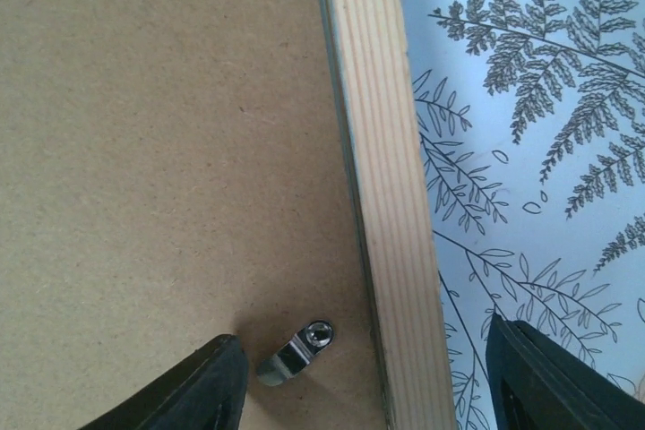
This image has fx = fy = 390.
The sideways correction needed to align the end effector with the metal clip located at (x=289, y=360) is 0.019 meters left.
